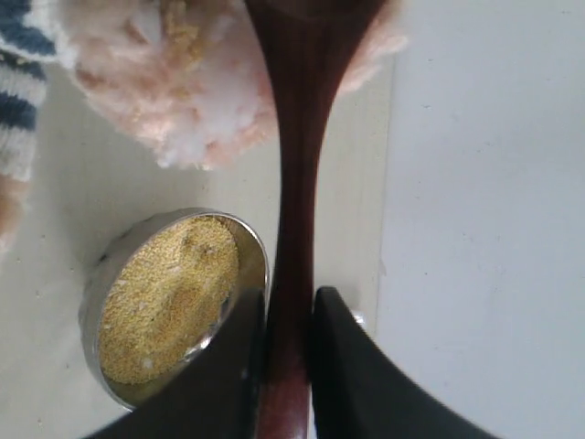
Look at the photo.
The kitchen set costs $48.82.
[request] Check whether the distance from the camera to the millet at <170, 292> is below 610 mm. Answer yes or no.
[reply] yes
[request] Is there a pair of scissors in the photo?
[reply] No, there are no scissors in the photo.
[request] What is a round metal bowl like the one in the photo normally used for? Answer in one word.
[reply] Serving
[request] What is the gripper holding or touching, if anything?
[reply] The gripper is holding a dark reddish-brown spoon by its handle.
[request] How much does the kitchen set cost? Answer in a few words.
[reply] It costs $48.82.
